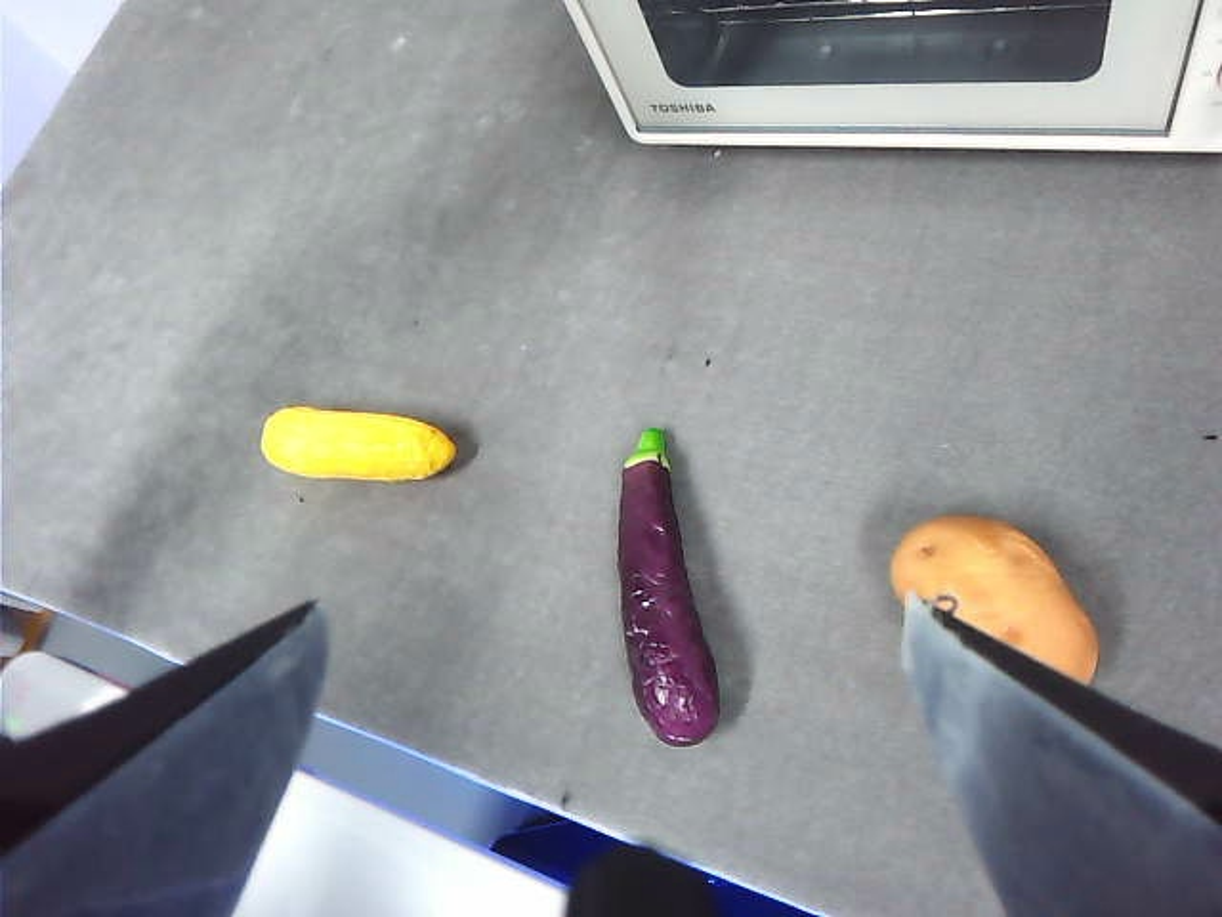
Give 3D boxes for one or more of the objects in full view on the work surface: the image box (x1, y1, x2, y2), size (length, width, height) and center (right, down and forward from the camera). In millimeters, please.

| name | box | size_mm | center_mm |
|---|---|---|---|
| purple eggplant | [619, 428, 720, 745] | [161, 37, 41] | [26, 61, 434] |
| yellow corn | [262, 407, 456, 481] | [120, 39, 44] | [-150, -3, 529] |

